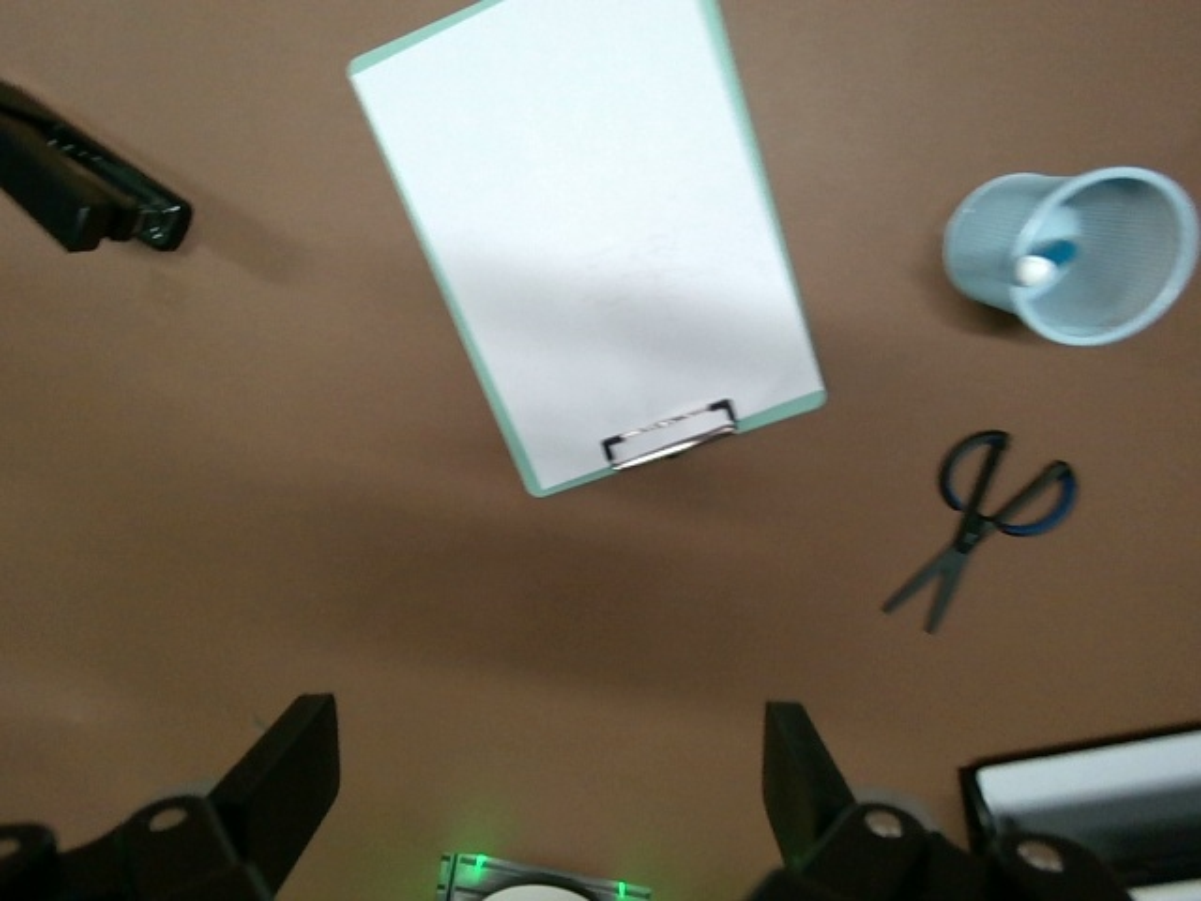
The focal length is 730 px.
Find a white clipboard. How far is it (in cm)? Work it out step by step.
Location: (569, 149)
Edge pixels: (435, 273), (760, 168)
Span in the image = sqrt((760 - 435)^2 + (273 - 168)^2) = 342 px
Real span ≈ 22.1 cm
Distance from the camera = focal length * real span / span in the image = 730 * 22.1 / 342 = 47.2 cm
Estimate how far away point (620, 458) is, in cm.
52.0
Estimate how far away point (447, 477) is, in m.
0.536
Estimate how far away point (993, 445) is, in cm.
50.7
